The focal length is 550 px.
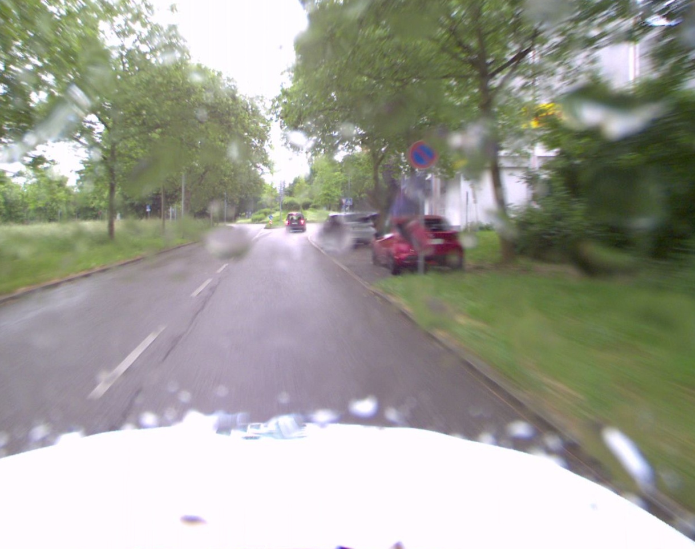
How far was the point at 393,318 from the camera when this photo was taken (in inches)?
324

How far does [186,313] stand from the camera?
855 centimetres

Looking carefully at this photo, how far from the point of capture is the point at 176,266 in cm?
1659

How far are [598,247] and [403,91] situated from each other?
10289mm

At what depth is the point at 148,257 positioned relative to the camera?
21.0m

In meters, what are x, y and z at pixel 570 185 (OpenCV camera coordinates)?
(8.05, -3.40, 22.15)

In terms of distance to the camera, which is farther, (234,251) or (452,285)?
(234,251)

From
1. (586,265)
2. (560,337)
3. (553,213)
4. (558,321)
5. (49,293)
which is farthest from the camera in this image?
(553,213)

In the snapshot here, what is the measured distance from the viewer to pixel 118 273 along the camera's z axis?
48.9 ft

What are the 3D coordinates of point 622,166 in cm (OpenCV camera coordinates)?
(784, -323, 1766)

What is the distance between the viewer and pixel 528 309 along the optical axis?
26.4ft

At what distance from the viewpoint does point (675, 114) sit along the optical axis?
15.1 metres

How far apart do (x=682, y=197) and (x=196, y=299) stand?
37.3 ft

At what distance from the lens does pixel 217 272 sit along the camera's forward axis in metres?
15.1

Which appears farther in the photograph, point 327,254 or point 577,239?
point 327,254

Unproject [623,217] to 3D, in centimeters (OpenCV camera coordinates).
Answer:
(711, -159, 1615)

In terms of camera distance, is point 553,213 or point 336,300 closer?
point 336,300

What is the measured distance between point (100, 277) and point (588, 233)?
43.7 feet

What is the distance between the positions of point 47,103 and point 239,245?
11775 mm

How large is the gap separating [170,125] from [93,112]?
330cm

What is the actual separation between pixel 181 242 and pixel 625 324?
25887 millimetres

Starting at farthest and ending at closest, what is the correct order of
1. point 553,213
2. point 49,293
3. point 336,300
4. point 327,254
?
point 327,254
point 553,213
point 49,293
point 336,300

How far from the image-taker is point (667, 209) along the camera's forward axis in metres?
13.8
